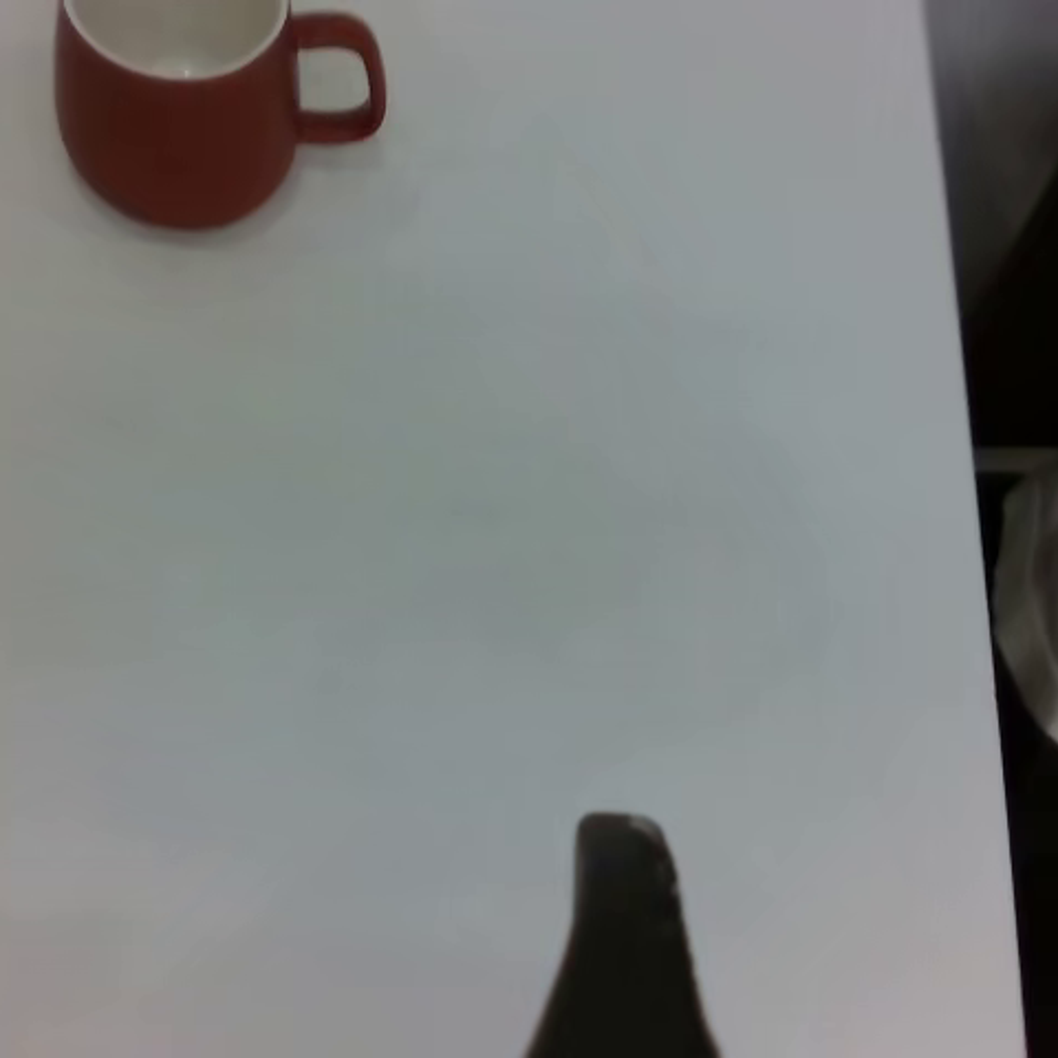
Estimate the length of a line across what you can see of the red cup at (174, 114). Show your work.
Real span ~ 12.8 cm
Opposite edges: (58, 114), (382, 114)
Apparent span = 382 - 58 = 324 px
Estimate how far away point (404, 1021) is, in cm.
42.5
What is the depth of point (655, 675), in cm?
48.1
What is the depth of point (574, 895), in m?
0.447
